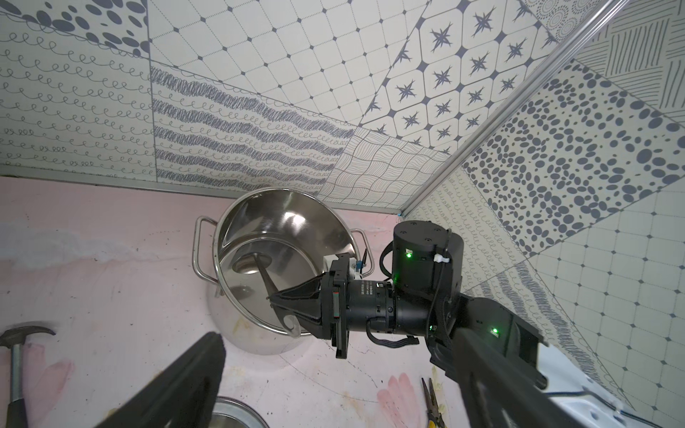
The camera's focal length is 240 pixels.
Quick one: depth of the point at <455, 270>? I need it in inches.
9.3 in

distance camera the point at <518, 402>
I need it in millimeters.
63 mm

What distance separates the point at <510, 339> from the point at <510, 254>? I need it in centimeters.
52.7 cm

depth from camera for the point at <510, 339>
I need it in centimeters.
22.5 cm

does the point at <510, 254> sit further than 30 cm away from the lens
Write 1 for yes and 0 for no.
1

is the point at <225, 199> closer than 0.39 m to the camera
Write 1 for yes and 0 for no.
0

